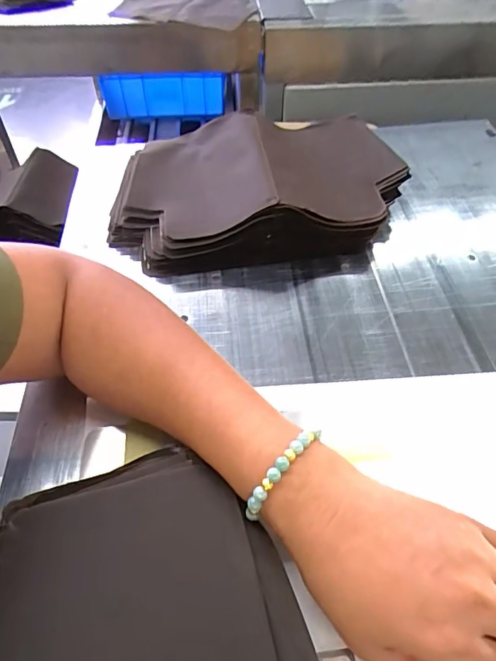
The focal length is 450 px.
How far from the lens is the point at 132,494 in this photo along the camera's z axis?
255mm

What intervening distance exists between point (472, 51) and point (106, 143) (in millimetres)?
1683

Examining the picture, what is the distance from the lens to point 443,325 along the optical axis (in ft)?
1.241

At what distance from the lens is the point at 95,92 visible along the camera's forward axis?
1786 millimetres

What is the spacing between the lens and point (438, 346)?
0.363 meters

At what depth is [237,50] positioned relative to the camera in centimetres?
87.0

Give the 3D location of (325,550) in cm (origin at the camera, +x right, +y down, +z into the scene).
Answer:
(3.9, 11.1, 22.8)

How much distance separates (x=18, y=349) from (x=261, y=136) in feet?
1.002

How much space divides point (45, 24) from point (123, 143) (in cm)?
141.6

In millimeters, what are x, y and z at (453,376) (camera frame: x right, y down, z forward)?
(155, 35, 344)

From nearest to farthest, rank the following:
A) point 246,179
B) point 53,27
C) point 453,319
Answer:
1. point 453,319
2. point 246,179
3. point 53,27

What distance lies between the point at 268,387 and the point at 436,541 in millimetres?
156

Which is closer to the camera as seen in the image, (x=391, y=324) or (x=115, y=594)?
(x=115, y=594)

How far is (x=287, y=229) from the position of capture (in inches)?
15.95

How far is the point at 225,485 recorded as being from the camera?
258 mm

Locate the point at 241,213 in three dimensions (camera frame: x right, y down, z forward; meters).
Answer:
(-0.006, -0.102, 0.397)

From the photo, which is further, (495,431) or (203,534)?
(495,431)

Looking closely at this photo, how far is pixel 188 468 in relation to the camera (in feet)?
0.863

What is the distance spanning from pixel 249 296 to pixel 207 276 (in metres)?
0.044

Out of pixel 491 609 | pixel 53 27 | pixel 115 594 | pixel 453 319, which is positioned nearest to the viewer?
pixel 491 609

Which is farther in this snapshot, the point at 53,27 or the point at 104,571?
the point at 53,27

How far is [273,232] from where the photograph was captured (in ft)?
1.332

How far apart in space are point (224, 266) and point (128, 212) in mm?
104
